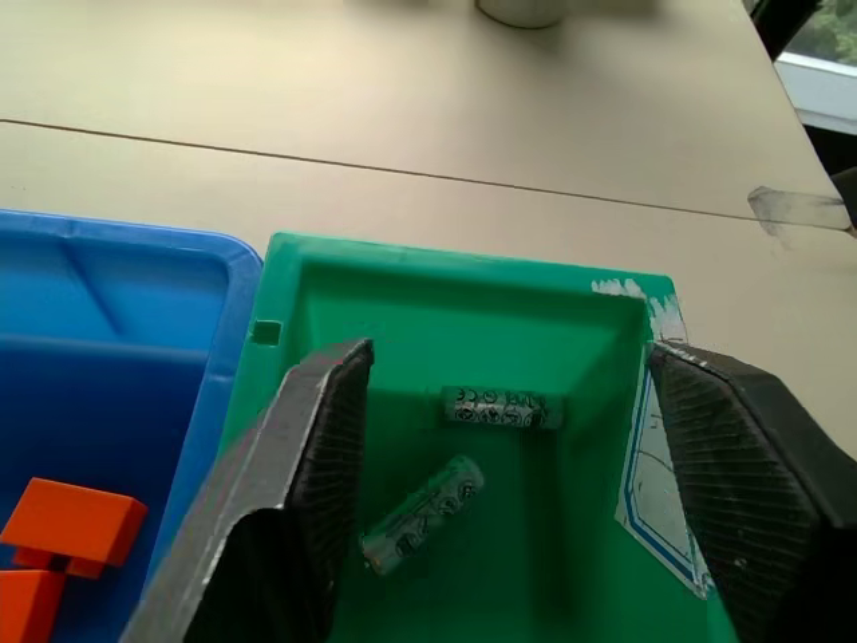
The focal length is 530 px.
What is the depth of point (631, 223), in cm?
32.5
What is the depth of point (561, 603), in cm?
19.5
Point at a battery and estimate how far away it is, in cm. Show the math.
Position in the image: (397, 539)
Edge pixels: (368, 561), (478, 468)
Span in pixels = √((478 - 368)² + (561 - 468)²) = 144 px
True span ≈ 5.3 cm
Distance from the camera = focal length × true span / span in pixels = 530 × 5.3 / 144 = 19.5 cm
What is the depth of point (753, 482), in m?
0.066
